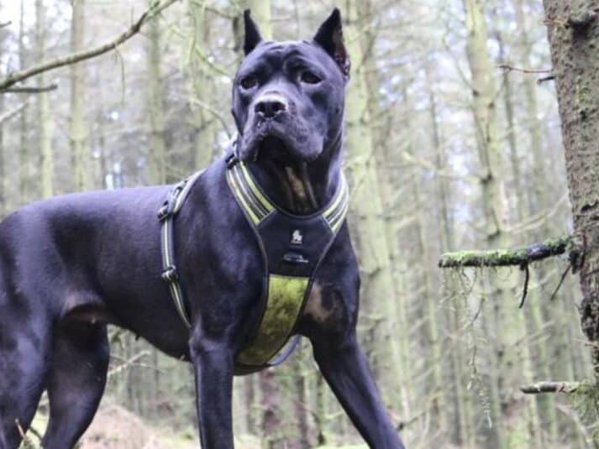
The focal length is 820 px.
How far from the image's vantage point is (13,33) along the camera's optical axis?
17188mm

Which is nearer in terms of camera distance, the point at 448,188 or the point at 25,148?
the point at 25,148

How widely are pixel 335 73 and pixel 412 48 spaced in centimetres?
1273

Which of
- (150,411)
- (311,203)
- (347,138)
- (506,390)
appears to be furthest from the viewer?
(150,411)

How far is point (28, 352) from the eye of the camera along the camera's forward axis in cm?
422

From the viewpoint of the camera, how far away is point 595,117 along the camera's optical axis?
272 cm

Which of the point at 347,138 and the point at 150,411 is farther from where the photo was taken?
the point at 150,411

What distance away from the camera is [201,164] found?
13185 millimetres

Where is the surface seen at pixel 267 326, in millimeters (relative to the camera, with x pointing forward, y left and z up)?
(3531, 137, -439)

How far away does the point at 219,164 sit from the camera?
390cm

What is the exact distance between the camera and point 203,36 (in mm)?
11385

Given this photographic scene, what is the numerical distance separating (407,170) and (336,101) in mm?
18496

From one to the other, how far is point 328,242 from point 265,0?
15.0 feet

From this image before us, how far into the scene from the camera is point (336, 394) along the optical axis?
3748mm

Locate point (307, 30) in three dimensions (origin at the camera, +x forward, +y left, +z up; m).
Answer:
(15.09, -0.15, 3.55)

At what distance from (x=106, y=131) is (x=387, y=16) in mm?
9773

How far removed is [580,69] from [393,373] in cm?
933

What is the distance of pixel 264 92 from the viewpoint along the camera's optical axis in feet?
10.7

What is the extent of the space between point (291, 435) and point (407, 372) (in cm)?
742

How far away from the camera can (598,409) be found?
8.64ft

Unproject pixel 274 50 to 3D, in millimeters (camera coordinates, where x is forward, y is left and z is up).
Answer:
(3424, 105, 723)

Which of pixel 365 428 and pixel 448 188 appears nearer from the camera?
pixel 365 428

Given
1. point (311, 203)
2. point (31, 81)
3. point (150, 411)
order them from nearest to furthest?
1. point (311, 203)
2. point (31, 81)
3. point (150, 411)
